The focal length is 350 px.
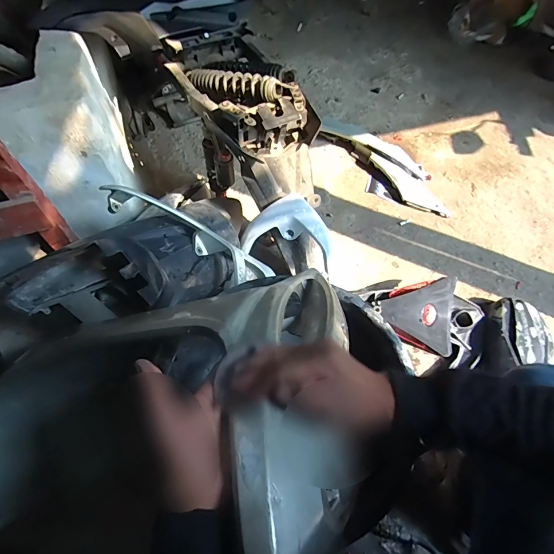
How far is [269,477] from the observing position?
27.4 cm

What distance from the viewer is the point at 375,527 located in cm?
72.2

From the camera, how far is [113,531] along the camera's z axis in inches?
22.86

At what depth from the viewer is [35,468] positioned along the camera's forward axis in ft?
1.833

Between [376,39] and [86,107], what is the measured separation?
1.499 metres

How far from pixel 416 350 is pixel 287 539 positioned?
760mm

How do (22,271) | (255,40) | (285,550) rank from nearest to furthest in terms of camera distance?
(285,550) < (22,271) < (255,40)

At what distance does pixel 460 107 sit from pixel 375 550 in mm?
1566

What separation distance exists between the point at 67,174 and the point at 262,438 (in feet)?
2.630

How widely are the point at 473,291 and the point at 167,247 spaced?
2.796 ft

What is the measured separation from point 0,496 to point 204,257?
0.538 metres

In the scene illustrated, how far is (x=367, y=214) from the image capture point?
3.845 ft

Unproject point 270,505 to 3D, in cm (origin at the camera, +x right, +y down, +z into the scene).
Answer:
(-0.4, 16.9, 26.1)

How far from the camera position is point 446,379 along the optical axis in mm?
348

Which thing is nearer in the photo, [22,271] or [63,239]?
[22,271]

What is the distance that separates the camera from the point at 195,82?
85.3cm

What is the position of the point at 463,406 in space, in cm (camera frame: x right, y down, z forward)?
(17.2, 11.9, 32.5)

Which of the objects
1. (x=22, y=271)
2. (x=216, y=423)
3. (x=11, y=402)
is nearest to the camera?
(x=216, y=423)

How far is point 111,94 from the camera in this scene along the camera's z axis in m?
1.039

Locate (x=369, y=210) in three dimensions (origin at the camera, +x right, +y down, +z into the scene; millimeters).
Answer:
(310, -224, 1186)

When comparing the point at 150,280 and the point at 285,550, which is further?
the point at 150,280

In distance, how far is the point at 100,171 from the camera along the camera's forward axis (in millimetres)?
838

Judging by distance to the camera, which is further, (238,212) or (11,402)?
(238,212)
